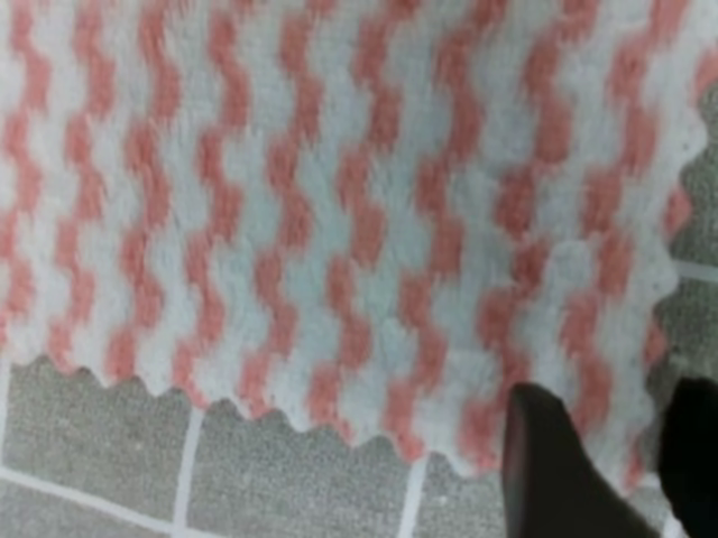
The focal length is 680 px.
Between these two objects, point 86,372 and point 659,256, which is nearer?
point 659,256

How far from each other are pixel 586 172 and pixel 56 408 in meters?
0.125

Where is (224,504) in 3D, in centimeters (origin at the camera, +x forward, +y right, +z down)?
(15.1, -2.7, 4.8)

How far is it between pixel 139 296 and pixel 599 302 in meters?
0.093

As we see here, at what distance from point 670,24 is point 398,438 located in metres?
0.090

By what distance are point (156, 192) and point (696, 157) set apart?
0.102 meters

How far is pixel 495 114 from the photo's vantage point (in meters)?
0.124

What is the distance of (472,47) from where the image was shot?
123 millimetres

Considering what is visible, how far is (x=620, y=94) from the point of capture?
11.9 cm

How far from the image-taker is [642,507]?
130 mm

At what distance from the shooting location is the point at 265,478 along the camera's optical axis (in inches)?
5.81

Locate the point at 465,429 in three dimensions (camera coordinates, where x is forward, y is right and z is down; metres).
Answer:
(0.136, 0.023, 0.028)

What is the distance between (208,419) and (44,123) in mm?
72

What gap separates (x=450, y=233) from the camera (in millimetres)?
130

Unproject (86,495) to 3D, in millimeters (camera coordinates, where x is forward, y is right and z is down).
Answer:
(160, -60, 48)

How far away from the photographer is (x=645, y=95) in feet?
0.387

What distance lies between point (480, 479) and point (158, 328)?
7.4cm

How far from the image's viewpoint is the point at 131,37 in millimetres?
137

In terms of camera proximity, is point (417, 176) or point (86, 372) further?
point (86, 372)

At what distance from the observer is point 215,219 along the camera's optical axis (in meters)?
0.140
